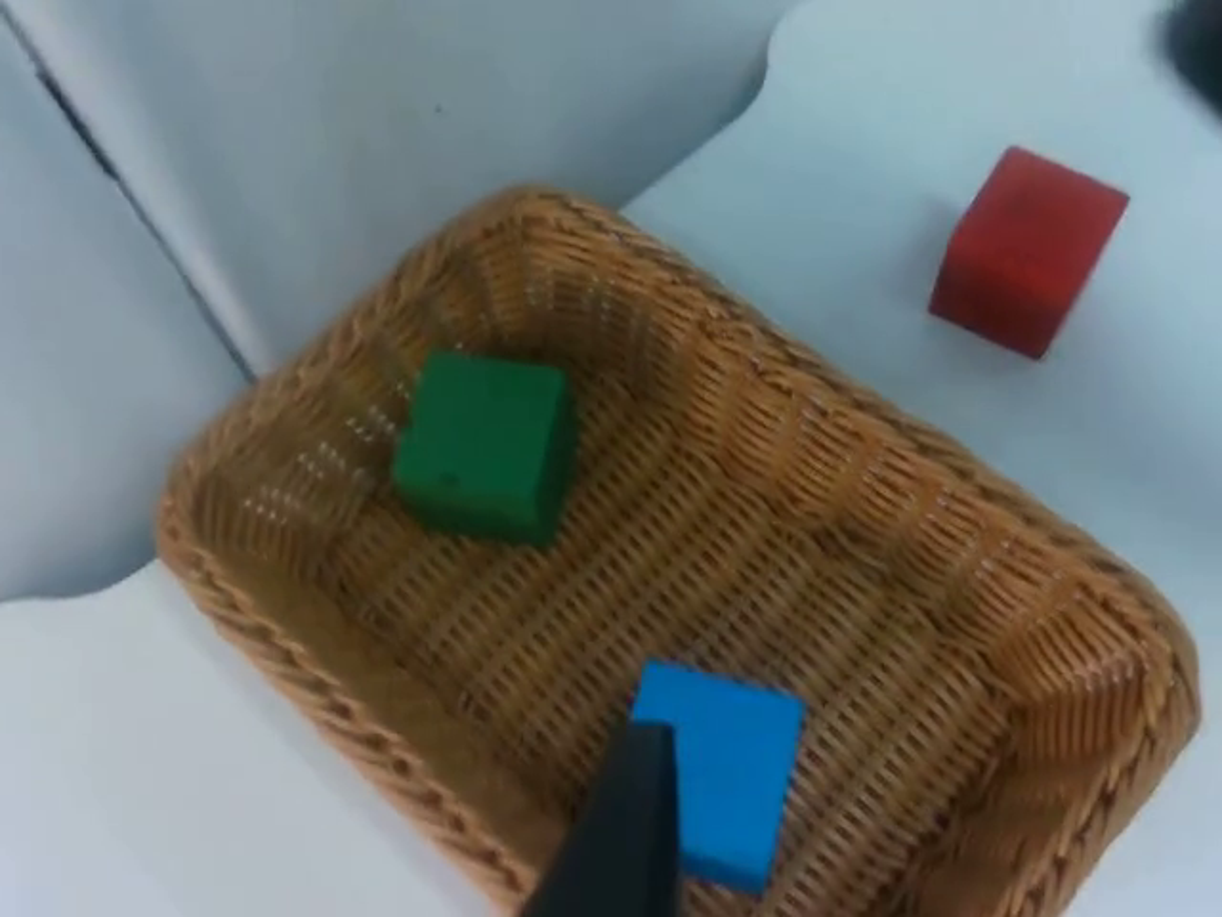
Holding the camera still, in which sideways direction must the red cube at [1024, 249] be moved to be centred in the image? Left.
As the camera sees it, how much left or right, up or down, and forward or back does the green cube at [485, 453] need to travel to get to the blue cube at [736, 730]? Report lengths in meters. Roughly is fine. 0.08 m right, 0.08 m down, 0.05 m back.
Which horizontal direction in the frame leads the red cube at [1024, 249] to the wicker basket at [770, 530]? Left.
Is the green cube at [485, 453] too wide to be grasped by fingers that can open only to 0.093 m? No.
